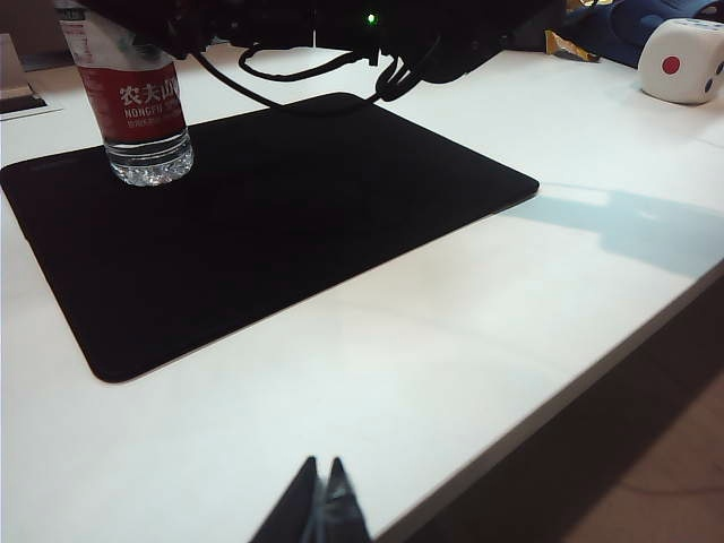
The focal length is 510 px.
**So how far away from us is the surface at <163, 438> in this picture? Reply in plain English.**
Close to 232 mm.

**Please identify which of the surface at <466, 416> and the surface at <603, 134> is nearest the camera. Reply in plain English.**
The surface at <466, 416>.

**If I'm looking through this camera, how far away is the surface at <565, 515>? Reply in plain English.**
Depth: 810 mm.

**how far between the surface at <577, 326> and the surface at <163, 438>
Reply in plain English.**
Best guess: 229 mm.

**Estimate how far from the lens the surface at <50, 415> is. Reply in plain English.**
It's 239 mm away.

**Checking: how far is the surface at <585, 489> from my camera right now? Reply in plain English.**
That's 847 mm.

